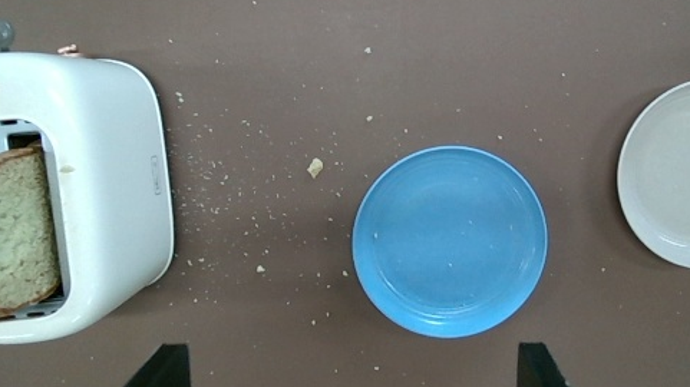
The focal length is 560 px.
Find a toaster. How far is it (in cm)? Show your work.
Position in the image: (91, 109)
Endpoints: (33, 53), (67, 335)
Span in the image = √((67 - 33)² + (335 - 53)²) = 284 px
Actual span ≈ 21.5 cm
Depth = focal length · actual span / span in the image = 560 · 21.5 / 284 = 42.4 cm
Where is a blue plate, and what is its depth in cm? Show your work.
Position in the image: (451, 232)
Endpoints: (381, 310), (519, 172)
Span in the image = √((519 - 381)² + (310 - 172)²) = 195 px
Actual span ≈ 19.8 cm
Depth = focal length · actual span / span in the image = 560 · 19.8 / 195 = 56.9 cm
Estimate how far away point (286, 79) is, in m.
0.57
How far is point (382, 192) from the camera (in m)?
0.56
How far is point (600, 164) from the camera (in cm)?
58.2
